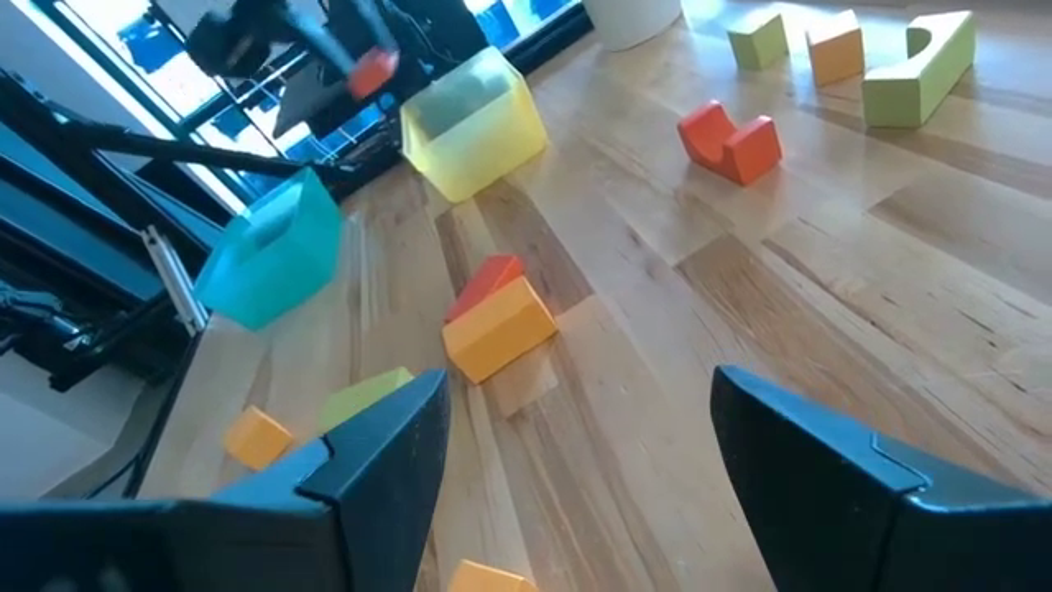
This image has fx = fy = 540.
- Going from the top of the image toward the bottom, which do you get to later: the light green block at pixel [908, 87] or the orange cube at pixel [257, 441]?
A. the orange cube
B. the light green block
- A. the orange cube
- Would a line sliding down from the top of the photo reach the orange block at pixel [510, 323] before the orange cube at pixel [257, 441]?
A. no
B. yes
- B. yes
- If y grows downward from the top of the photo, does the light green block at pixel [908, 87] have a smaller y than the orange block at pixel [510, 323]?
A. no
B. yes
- B. yes
